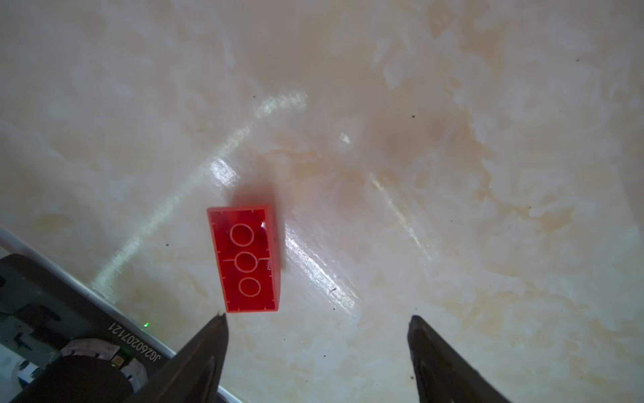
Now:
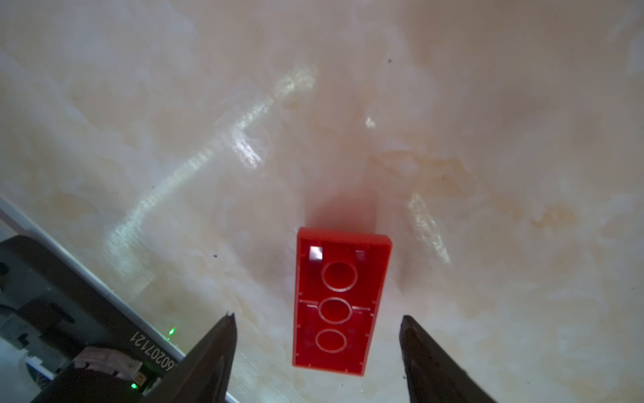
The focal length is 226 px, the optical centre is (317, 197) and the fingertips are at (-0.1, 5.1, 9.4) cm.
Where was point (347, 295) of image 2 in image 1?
[250, 248]
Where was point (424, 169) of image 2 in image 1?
[293, 159]
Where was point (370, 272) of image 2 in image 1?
[260, 228]
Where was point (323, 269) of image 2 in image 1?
[230, 232]
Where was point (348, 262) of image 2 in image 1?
[245, 224]
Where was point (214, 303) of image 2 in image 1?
[172, 285]
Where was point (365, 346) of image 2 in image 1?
[271, 284]
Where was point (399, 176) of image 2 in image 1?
[279, 166]
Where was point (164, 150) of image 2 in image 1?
[121, 172]
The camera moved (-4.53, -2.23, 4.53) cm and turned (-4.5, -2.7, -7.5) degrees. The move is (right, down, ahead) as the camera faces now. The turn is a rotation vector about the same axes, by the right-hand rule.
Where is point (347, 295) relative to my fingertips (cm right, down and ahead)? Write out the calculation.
Same point in image 1: (250, 248)
Lens distortion: small
Without the rotation = (250, 248) rotated by (4.5, 2.7, 7.5) degrees = (257, 221)
Parallax in x = 257 - 347 = -90 px
Pixels from centre = 257 - 317 = -60 px
Depth = (focal length * move right - pixels from centre * move ahead) / parallax = (226 * (-4.53) - (-60) * 4.53) / (-90) = (-1023.78 - (-271.8)) / (-90) = -751.98 / (-90) = 8.4 cm
Right of the camera ≈ 1.1 cm
Down from the camera ≈ 3.4 cm
Offset = (right, down, depth) - fingertips = (1.1, 3.4, 8.4) - (-0.1, 5.1, 9.4) = (1.2, -1.7, -1.0) cm
Between the fingers? no
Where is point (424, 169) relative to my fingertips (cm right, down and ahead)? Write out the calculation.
Same point in image 1: (293, 159)
Lens distortion: small
Without the rotation = (293, 159) rotated by (4.5, 2.7, 7.5) degrees = (310, 139)
Parallax in x = 310 - 424 = -114 px
Pixels from centre = 310 - 317 = -7 px
Depth = (focal length * move right - pixels from centre * move ahead) / parallax = (226 * (-4.53) - (-7) * 4.53) / (-114) = (-1023.78 - (-31.71)) / (-114) = -992.07 / (-114) = 8.7 cm
Right of the camera = (x - centre x) * depth / focal length = (424 - 317) * 8.7 / 226 = 4.1 cm
Down from the camera = (y - centre y) * depth / focal length = (169 - 197) * 8.7 / 226 = -1.1 cm
Offset = (right, down, depth) - fingertips = (4.1, -1.1, 8.7) - (-0.1, 5.1, 9.4) = (4.2, -6.2, -0.7) cm
Between the fingers? no
